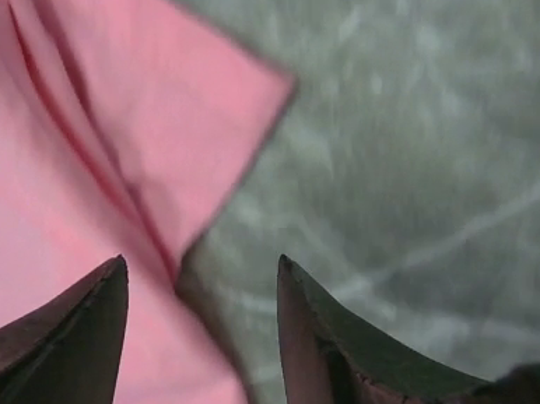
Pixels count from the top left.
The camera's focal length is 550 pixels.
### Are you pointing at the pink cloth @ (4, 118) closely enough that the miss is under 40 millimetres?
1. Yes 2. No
2.

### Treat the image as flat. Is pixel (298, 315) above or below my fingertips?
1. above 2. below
2.

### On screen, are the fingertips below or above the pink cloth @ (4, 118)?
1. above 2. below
2.

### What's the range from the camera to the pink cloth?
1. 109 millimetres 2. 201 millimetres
2.

